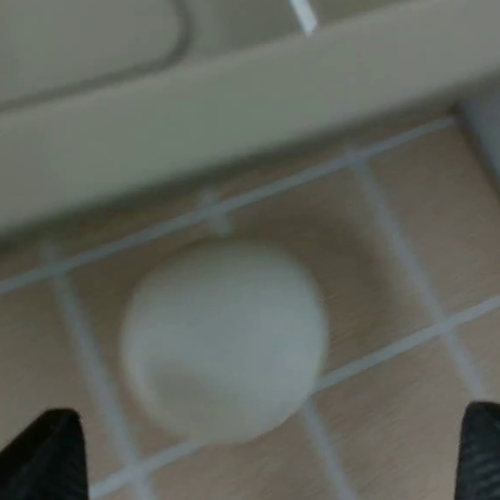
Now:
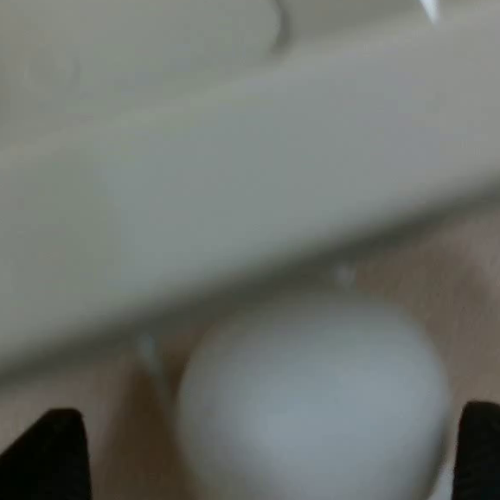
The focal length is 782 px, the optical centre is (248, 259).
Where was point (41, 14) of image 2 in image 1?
out of view
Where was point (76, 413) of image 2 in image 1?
on the gripper
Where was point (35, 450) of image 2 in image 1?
on the gripper
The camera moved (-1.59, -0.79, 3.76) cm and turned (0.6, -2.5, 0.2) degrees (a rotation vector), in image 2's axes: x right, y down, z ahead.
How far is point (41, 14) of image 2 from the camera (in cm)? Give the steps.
Match in image 1: out of view, so can't triangulate
Depth ≈ 15.2 cm
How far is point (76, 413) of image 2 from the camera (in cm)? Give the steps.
Match in image 1: it moves with the camera, so can't triangulate
Depth ≈ 11.3 cm
